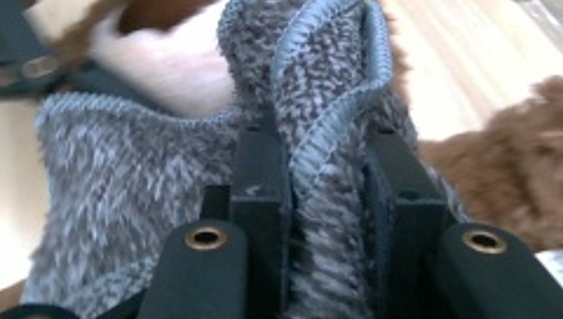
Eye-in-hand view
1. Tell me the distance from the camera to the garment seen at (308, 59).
9.4 cm.
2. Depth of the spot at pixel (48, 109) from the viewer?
11.3 cm.
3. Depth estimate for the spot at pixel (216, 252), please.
6.6 cm.
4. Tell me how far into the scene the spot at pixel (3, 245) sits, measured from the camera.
22.2 cm.
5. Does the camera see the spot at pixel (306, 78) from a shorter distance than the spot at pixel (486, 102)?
Yep.
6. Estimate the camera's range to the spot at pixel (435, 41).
29.8 cm.
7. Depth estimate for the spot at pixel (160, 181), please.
9.8 cm.
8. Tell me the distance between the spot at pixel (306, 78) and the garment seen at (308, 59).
0.4 cm.
